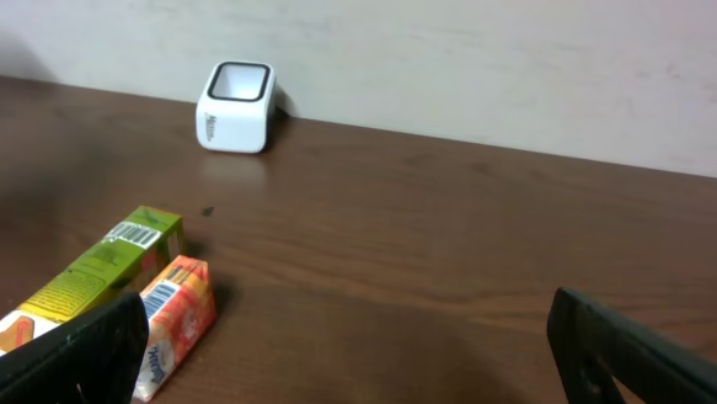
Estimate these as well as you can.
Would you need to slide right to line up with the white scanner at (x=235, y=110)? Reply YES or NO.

NO

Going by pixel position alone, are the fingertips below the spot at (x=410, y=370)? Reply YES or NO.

NO

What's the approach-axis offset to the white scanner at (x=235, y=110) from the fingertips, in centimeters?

40.2 cm

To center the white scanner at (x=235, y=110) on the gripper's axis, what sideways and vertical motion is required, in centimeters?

left: 13.2 cm, down: 5.2 cm

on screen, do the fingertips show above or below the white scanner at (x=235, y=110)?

below

